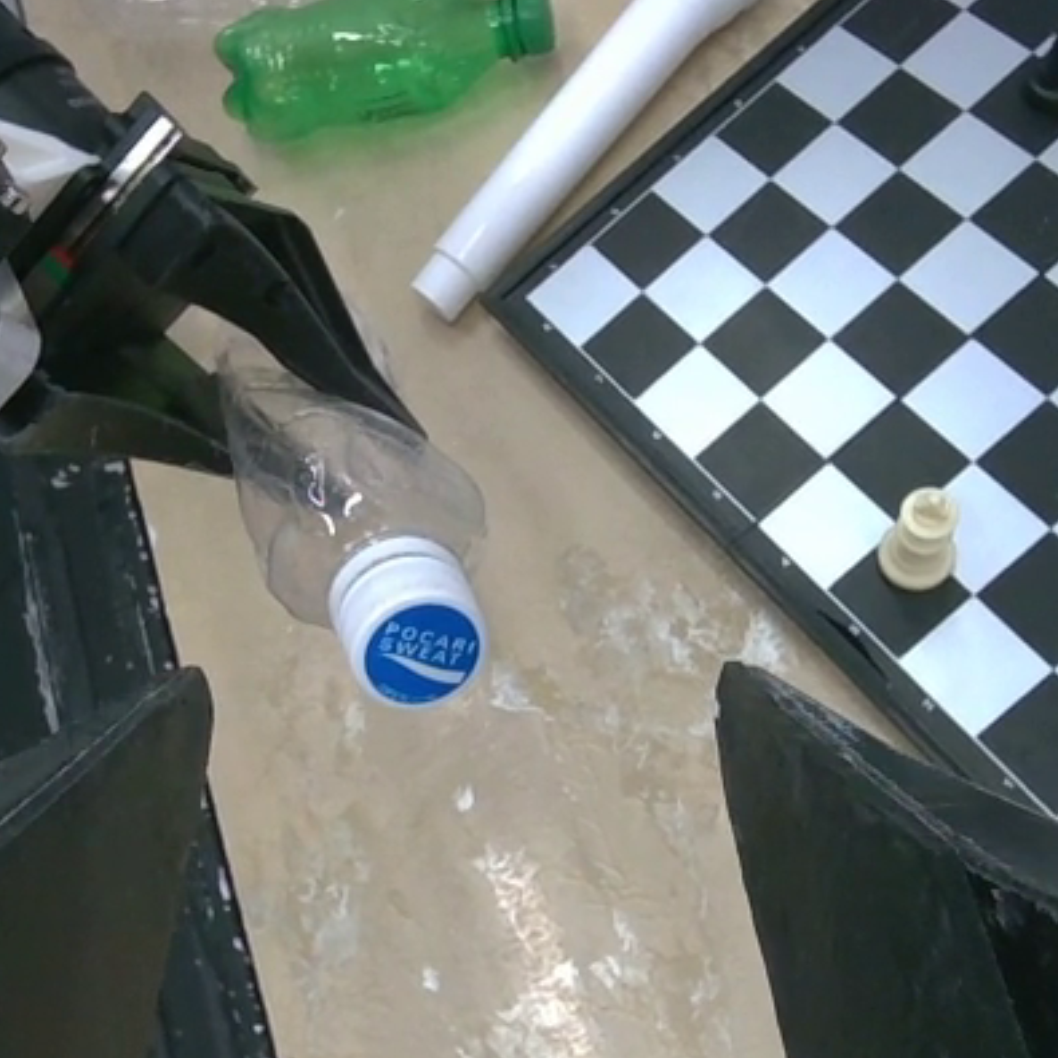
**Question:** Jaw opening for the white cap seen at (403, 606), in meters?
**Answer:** 0.028 metres

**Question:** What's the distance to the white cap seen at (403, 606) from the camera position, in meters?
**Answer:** 0.210 metres

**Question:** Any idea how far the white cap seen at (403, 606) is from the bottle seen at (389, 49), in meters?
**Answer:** 0.373 metres

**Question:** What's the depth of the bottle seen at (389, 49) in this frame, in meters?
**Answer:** 0.488 metres

